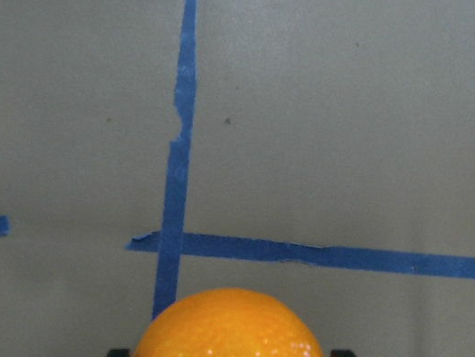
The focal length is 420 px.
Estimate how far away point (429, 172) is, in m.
0.198
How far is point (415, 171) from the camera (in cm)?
19.8
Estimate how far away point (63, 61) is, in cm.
19.4
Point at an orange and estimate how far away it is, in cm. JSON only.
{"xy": [227, 321], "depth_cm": 16.2}
